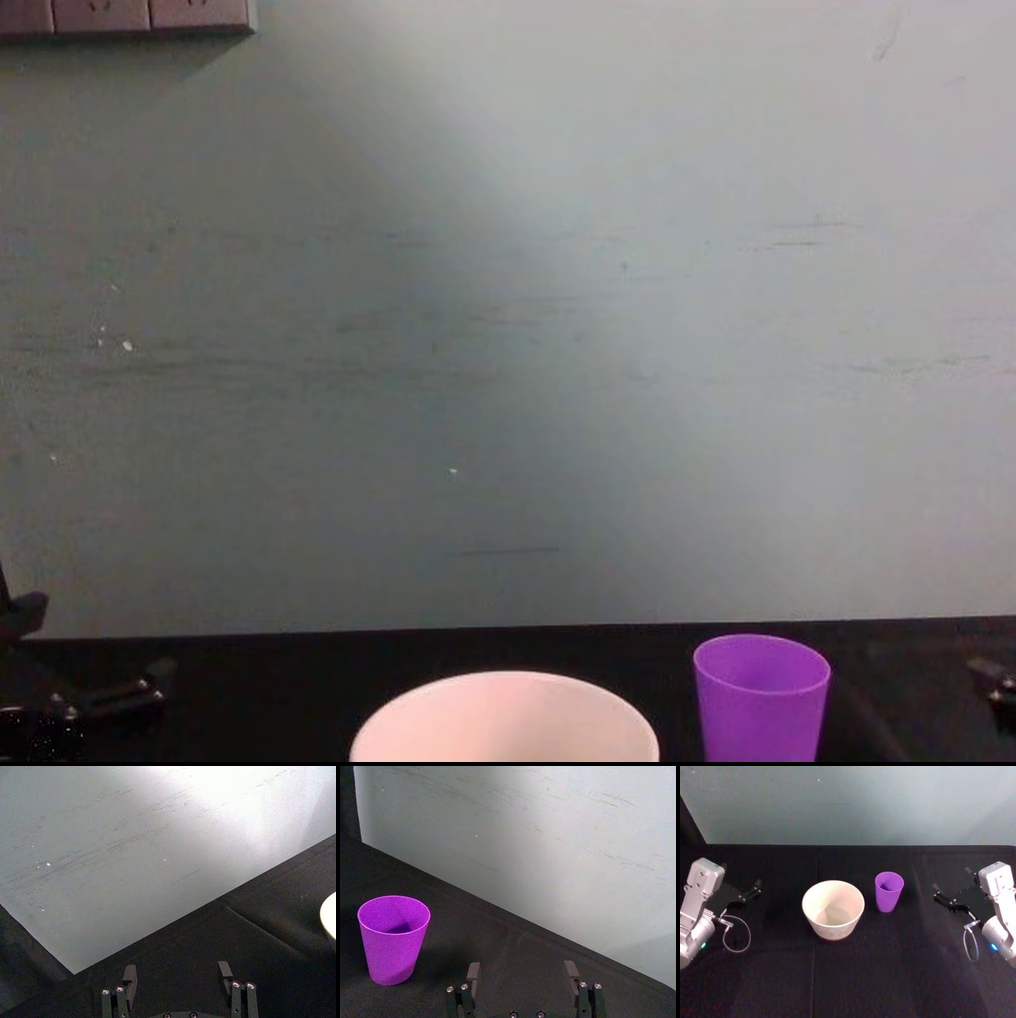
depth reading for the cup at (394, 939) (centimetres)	17.7
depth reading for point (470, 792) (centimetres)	66.9
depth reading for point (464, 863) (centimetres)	76.9
